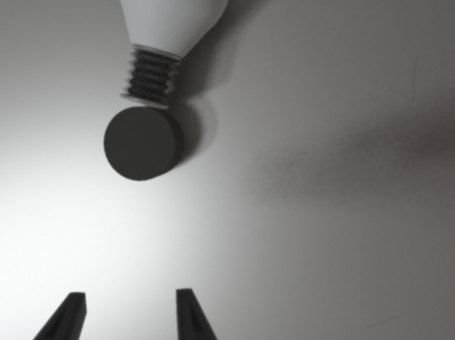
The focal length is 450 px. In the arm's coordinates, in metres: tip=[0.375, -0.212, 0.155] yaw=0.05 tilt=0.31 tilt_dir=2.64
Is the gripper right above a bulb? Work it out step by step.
Bulb: at (167, 17)
Going straight down, the gripper lands at: (193, 232)
Gap right in the image ≈ 0.001 m
Gap up in the image ≈ 0.106 m
Image right, in the arm's axes = (cos(yaw), sin(yaw)) = (cos(0.05), sin(0.05)) = (0.999, 0.050)
Image up, in the arm's axes = (-sin(yaw), cos(yaw)) = (-0.050, 0.999)
Move = gap right × image right + gap up × image up = 0.001 × (0.999, 0.050) + 0.106 × (-0.050, 0.999) = (-0.004, 0.106) m
Target = tip + move = (0.375, -0.212) + (-0.004, 0.106) = (0.371, -0.106) m
Length of the move = √((-0.004)² + 0.106²) = 0.106 m
Lined up (within 0.02 m)? 0.106 ≥ 0.02, so no
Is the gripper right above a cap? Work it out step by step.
Cap: at (143, 143)
Going straight down, the gripper lands at: (193, 232)
Gap right in the image ≈ -0.019 m
Gap up in the image ≈ 0.051 m
Image right, in the arm's axes = (cos(yaw), sin(yaw)) = (cos(0.05), sin(0.05)) = (0.999, 0.050)
Image up, in the arm's axes = (-sin(yaw), cos(yaw)) = (-0.050, 0.999)
Move = gap right × image right + gap up × image up = -0.019 × (0.999, 0.050) + 0.051 × (-0.050, 0.999) = (-0.022, 0.050) m
Target = tip + move = (0.375, -0.212) + (-0.022, 0.050) = (0.353, -0.162) m
Length of the move = √((-0.022)² + 0.050²) = 0.055 m
Lined up (within 0.02 m)? 0.055 ≥ 0.02, so no
